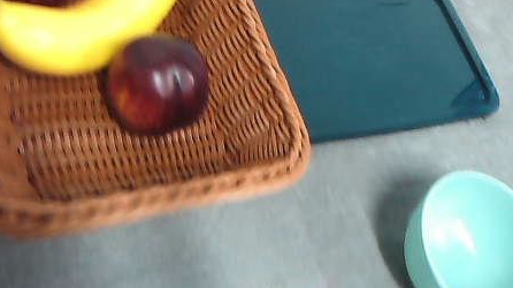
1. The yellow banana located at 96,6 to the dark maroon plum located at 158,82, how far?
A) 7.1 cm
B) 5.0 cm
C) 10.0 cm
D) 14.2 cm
A
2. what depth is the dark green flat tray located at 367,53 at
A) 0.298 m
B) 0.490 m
B
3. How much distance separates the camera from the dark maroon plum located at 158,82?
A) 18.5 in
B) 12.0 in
B
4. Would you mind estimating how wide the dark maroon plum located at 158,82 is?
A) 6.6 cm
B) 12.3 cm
A
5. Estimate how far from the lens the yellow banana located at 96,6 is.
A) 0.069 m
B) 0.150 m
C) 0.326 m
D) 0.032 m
C
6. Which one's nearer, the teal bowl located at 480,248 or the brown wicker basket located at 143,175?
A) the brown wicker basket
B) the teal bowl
A
